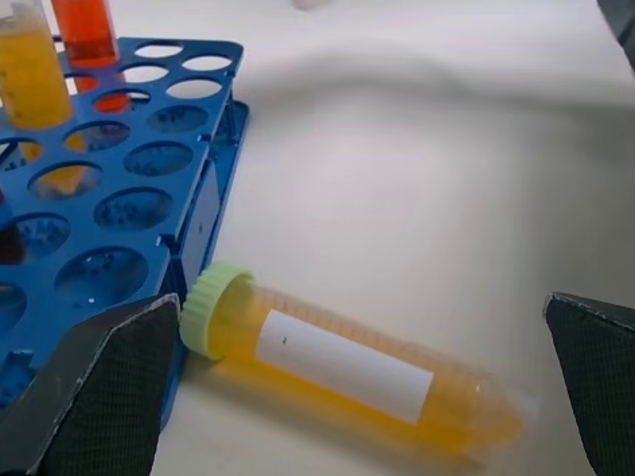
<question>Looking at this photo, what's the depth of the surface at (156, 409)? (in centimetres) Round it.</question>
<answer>approx. 9 centimetres</answer>
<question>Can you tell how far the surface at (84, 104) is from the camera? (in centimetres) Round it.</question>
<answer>approx. 26 centimetres</answer>
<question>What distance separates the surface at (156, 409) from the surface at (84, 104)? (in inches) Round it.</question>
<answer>approx. 8 inches</answer>
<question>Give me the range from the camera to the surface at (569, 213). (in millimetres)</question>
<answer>approx. 269 millimetres</answer>
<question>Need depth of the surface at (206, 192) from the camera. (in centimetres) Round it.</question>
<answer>approx. 23 centimetres</answer>
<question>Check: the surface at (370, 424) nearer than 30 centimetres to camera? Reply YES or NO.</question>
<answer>YES</answer>
